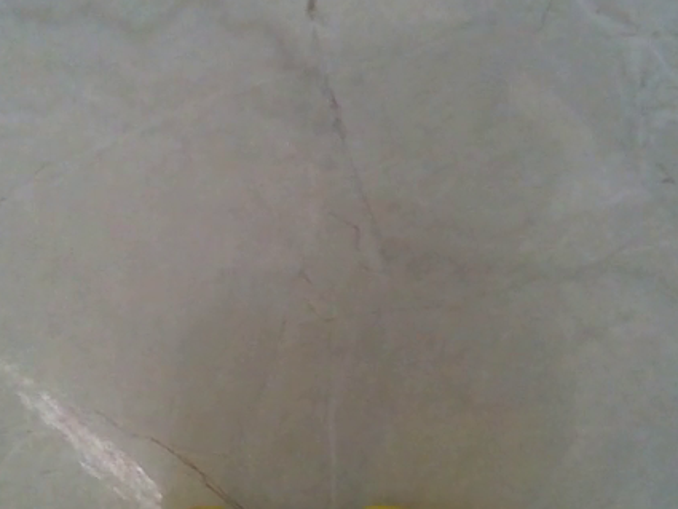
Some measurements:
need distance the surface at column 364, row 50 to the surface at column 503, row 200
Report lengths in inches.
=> That's roughly 1.0 inches.
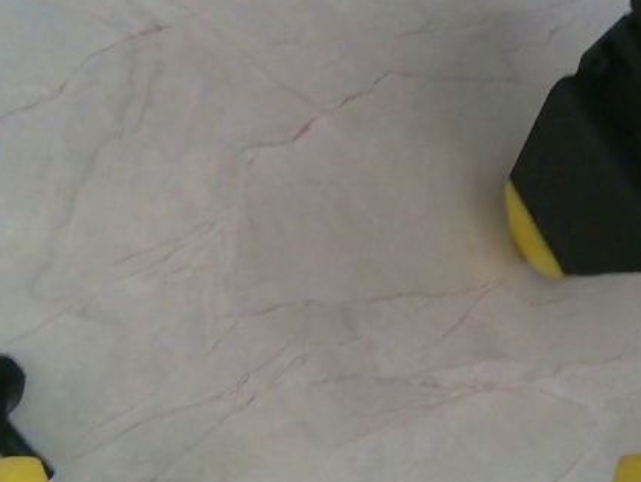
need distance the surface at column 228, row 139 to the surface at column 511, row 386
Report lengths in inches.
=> That's roughly 5.0 inches.
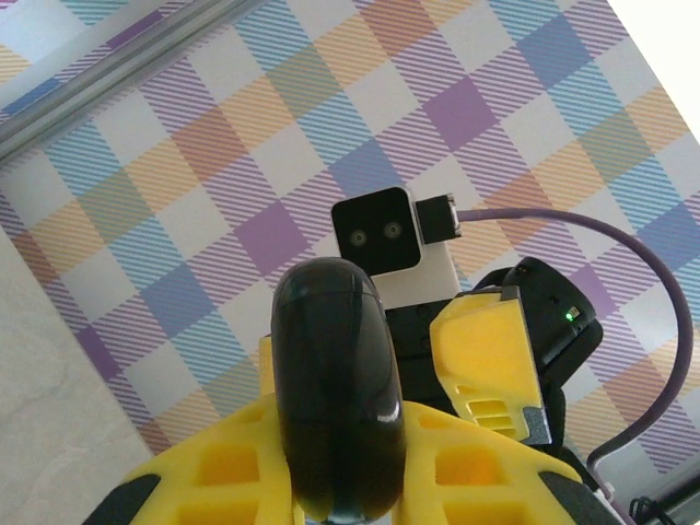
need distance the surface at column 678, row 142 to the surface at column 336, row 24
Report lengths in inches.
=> That's roughly 22.5 inches.
